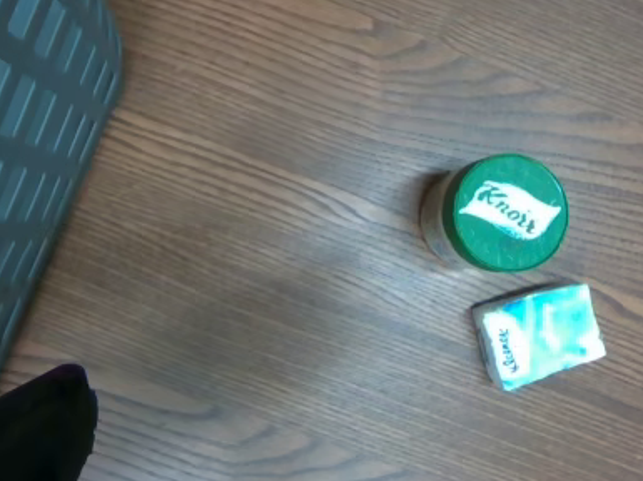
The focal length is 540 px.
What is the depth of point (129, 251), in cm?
35.7
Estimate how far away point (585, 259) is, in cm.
38.6
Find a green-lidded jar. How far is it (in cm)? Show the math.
Position in the image: (495, 214)
Opposite edges: (494, 157), (494, 271)
Size in pixels = 271 - 157 = 114 px
True size: about 6.2 cm
Distance = focal length * true size / size in pixels = 540 * 6.2 / 114 = 29.4 cm
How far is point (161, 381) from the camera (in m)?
0.353
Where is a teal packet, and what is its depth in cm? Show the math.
Position in the image: (540, 334)
Opposite edges: (483, 351), (595, 319)
Size in pixels = sqrt((595 - 483)^2 + (351 - 319)^2) = 116 px
True size: about 7.7 cm
Distance = focal length * true size / size in pixels = 540 * 7.7 / 116 = 35.8 cm
